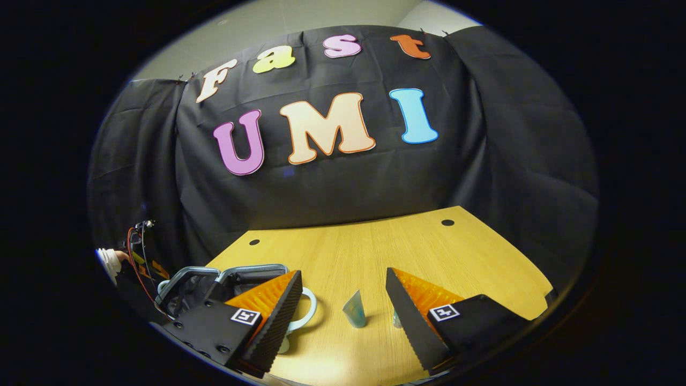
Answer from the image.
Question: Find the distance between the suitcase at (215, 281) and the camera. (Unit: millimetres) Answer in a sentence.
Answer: The suitcase at (215, 281) is at a depth of 323 mm.

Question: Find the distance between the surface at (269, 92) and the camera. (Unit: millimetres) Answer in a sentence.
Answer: The surface at (269, 92) is at a depth of 618 mm.

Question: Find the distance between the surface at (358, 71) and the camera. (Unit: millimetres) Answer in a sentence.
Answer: The surface at (358, 71) is at a depth of 590 mm.

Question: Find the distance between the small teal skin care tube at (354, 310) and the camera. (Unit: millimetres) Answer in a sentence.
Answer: The small teal skin care tube at (354, 310) is at a depth of 233 mm.

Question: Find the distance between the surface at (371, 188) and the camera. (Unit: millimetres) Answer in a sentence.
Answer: The surface at (371, 188) is at a depth of 728 mm.

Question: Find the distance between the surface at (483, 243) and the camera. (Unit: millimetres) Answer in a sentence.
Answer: The surface at (483, 243) is at a depth of 411 mm.

